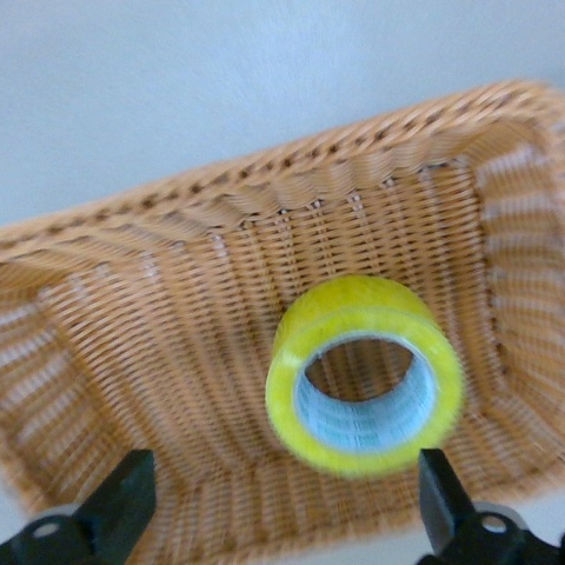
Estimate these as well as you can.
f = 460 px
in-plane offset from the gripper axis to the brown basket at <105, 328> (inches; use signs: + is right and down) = -4.9, -1.0
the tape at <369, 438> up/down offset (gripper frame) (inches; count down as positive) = 1.6
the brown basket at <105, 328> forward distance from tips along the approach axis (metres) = 0.128
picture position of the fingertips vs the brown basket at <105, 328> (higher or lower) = lower
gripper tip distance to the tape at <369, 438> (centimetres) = 12.7
